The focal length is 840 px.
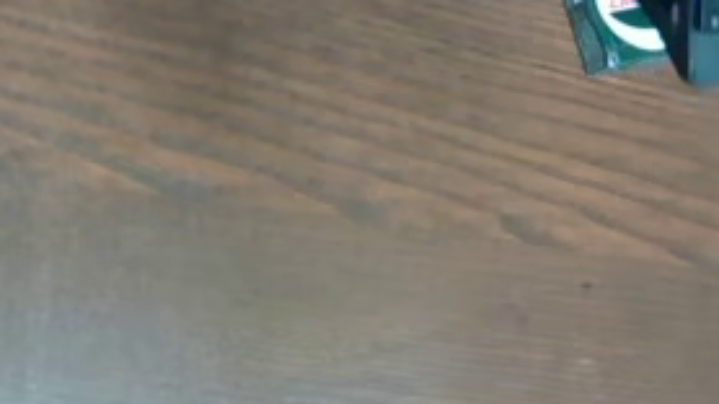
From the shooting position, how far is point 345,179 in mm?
397

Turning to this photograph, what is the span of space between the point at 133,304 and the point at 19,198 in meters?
0.067

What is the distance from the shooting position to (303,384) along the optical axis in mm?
382

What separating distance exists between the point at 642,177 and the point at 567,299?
0.077 metres

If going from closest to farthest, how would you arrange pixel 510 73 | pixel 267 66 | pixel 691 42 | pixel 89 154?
pixel 691 42, pixel 89 154, pixel 267 66, pixel 510 73

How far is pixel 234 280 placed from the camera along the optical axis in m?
0.379

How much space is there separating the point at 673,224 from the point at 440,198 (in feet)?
0.415

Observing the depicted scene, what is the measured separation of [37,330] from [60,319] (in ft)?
0.033

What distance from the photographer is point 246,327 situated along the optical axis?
37.9 cm

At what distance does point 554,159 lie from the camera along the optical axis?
426mm

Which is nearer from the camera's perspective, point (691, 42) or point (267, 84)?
point (691, 42)

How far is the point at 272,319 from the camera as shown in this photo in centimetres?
38.2

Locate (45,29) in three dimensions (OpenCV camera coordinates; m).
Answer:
(-0.142, -0.078, 0.369)

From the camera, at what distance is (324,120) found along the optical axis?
39.8 cm

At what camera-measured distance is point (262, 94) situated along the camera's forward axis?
39.2 cm

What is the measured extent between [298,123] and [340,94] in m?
0.025

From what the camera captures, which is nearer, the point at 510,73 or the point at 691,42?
the point at 691,42

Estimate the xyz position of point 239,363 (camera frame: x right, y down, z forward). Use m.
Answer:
(-0.053, 0.071, 0.376)

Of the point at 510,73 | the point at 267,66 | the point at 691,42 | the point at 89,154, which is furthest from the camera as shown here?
the point at 510,73

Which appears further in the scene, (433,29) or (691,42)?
(433,29)

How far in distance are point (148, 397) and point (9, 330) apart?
0.214 ft

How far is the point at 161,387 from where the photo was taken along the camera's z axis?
0.367 meters

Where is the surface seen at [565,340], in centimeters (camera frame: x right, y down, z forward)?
(9.9, 6.6, 41.6)
